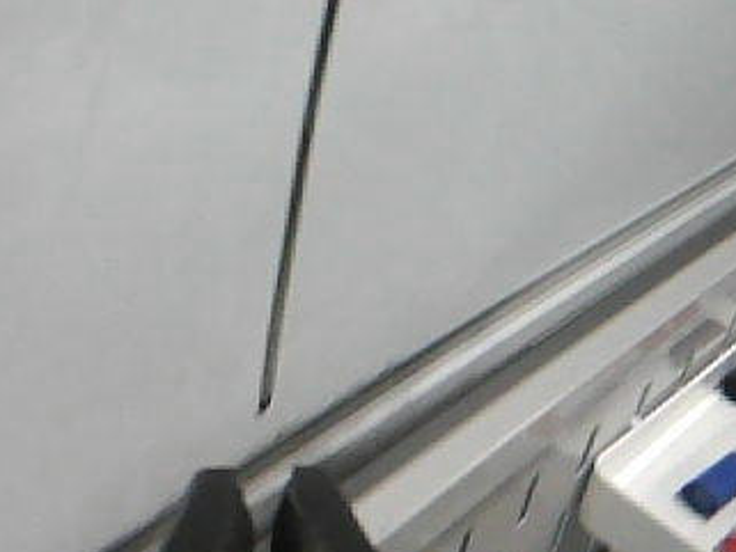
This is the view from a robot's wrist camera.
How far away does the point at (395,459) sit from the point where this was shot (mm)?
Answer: 317 mm
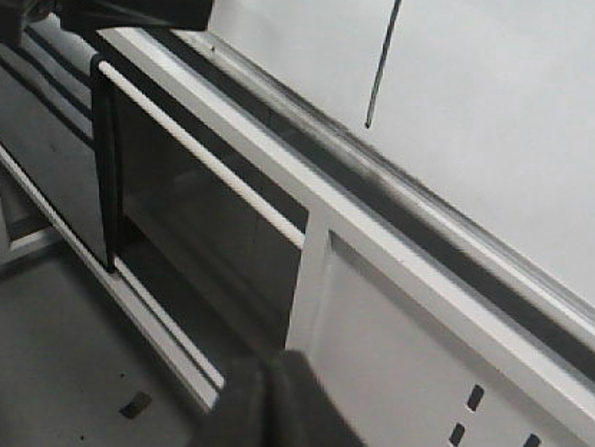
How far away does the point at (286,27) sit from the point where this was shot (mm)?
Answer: 416 mm
